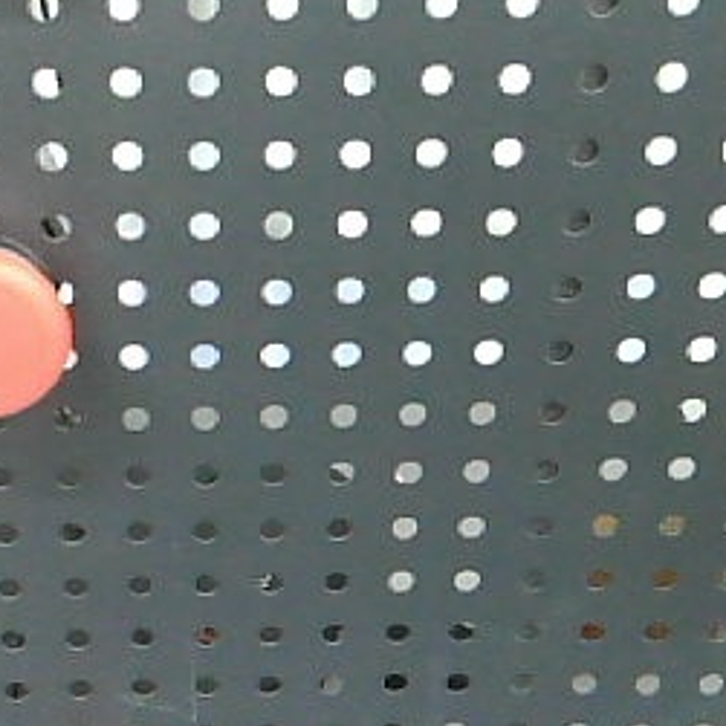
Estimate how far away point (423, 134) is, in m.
0.29
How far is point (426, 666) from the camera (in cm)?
35.8
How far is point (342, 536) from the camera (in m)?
0.34
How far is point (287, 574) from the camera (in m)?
0.34
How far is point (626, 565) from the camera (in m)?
0.34
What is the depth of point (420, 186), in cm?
29.9
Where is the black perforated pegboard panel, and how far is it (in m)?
(493, 140), 0.294 m
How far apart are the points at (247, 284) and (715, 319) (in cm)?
10.5
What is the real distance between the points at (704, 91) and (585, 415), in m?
0.08
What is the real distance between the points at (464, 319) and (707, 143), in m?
0.06
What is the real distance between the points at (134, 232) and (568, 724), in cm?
17.4
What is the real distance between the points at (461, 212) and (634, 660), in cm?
13.3
